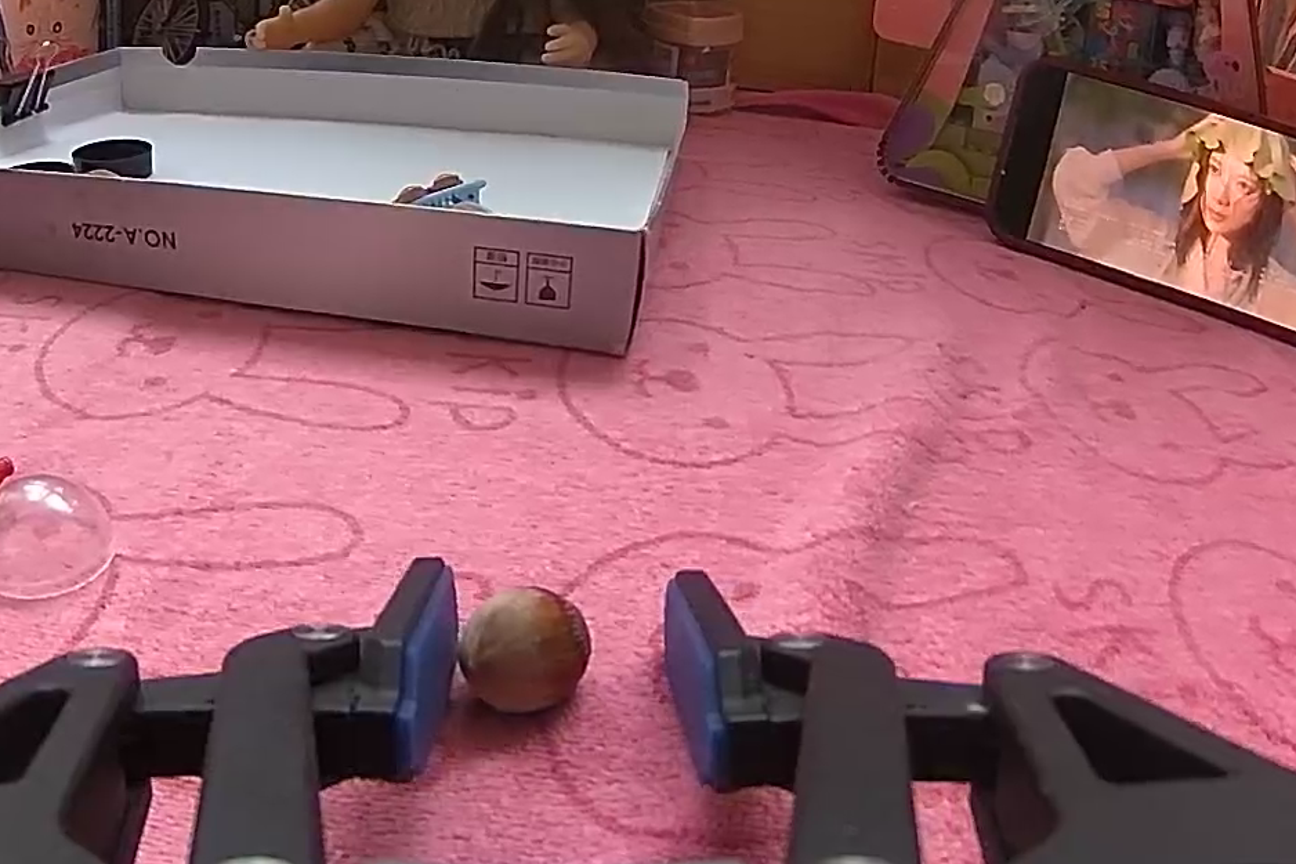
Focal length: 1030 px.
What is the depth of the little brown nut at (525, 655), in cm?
16.8
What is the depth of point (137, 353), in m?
0.26
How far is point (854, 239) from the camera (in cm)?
38.6
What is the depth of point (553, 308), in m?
0.28
